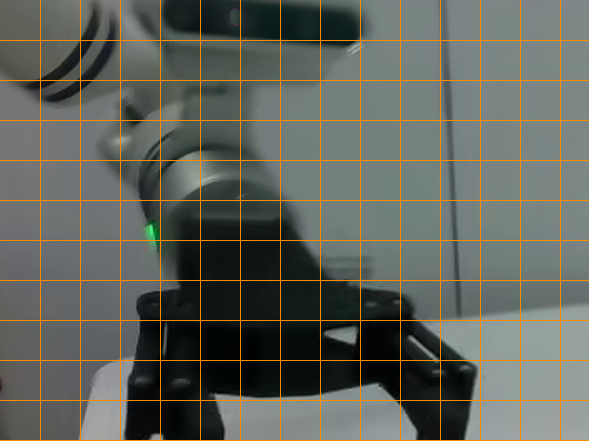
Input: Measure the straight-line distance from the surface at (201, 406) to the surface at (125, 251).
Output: 528 millimetres.
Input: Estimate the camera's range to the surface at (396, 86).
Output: 856 millimetres.
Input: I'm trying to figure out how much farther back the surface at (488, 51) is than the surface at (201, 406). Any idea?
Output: 471 millimetres.
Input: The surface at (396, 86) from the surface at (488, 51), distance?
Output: 84 millimetres.
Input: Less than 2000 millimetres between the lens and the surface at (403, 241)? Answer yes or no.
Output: Yes.
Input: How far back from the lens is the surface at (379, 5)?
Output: 844 millimetres.
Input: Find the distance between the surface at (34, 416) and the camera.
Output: 922 millimetres.
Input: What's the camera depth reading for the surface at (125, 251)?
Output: 890 millimetres.
